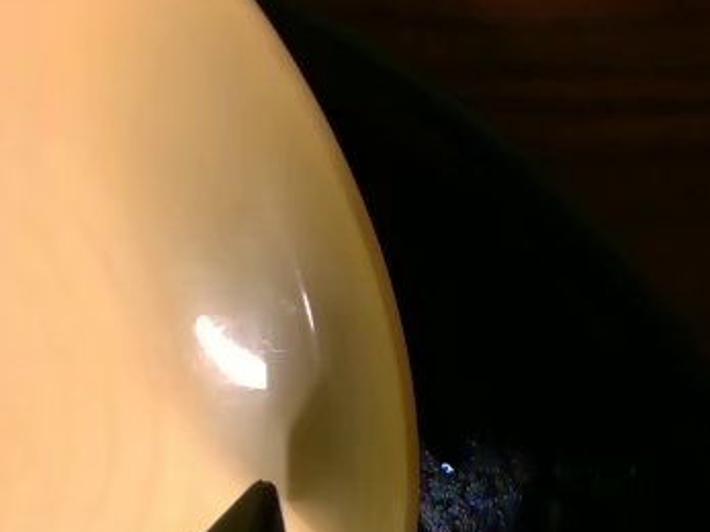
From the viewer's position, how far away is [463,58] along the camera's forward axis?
106 millimetres

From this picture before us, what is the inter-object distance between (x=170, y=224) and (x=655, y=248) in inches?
3.04

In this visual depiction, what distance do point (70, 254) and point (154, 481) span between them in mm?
40

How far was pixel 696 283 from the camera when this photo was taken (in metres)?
0.103

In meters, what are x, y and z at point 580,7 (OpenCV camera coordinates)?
(0.035, -0.040, 0.103)

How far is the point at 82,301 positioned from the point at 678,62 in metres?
0.103

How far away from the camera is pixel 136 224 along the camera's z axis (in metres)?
0.108

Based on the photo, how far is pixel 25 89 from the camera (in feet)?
0.357

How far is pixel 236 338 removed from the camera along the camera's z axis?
0.349 ft

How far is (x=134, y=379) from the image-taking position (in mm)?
111

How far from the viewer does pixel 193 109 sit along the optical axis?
10.3 cm

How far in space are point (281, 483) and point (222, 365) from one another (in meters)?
0.021

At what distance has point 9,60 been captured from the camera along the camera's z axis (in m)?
0.109

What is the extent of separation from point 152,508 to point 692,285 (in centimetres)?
9.6

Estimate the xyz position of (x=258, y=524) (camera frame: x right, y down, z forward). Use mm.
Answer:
(-12, 32, 82)

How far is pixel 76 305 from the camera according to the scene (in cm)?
11.2

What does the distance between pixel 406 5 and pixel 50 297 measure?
75 mm

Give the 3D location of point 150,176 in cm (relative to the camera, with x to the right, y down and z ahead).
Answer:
(-3.2, -1.4, 10.6)
